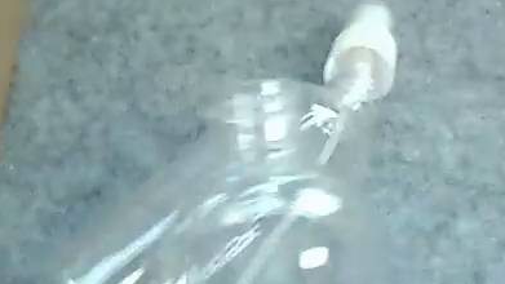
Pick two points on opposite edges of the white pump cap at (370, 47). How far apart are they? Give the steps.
Actual span ≈ 2.2 cm
Endpoints: (336, 37), (397, 55)
Span in the image = √((397 − 336)² + (55 − 37)²) = 64 px
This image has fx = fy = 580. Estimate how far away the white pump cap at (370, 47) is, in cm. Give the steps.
Distance = focal length × actual span / span in the image = 580 × 2.2 / 64 = 19.9 cm
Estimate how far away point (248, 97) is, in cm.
20.4
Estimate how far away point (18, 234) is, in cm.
16.7
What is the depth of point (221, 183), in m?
0.184
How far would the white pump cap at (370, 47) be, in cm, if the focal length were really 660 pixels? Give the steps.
Distance = focal length × actual span / span in the image = 660 × 2.2 / 64 = 22.7 cm
